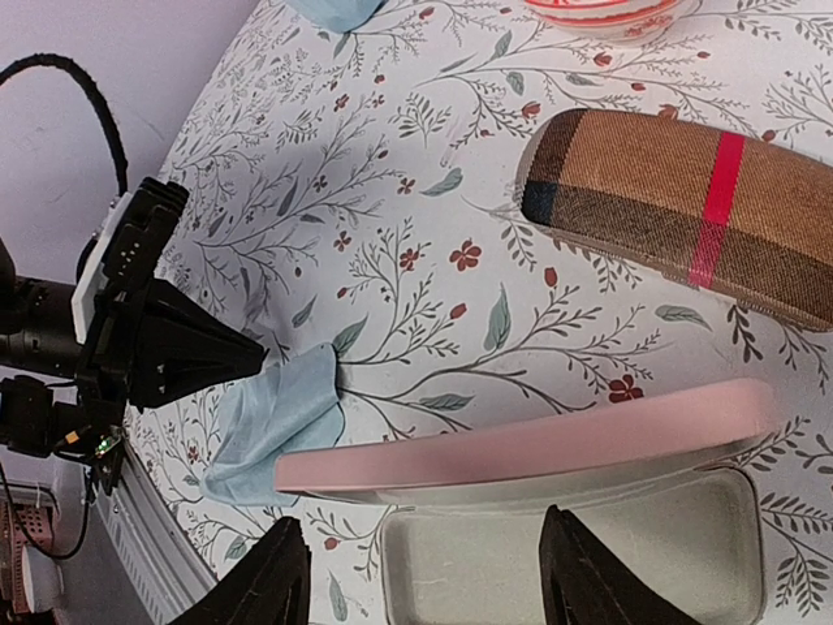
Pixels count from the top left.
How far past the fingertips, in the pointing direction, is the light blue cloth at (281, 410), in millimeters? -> 147 millimeters
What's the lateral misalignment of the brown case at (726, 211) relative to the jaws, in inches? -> right: 4 inches
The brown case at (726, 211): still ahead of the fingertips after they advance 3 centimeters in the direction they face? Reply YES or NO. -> YES
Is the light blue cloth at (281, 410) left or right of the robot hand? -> left
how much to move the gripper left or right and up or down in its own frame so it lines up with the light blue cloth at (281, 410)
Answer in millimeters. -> left: 85 millimeters / down: 79 millimeters
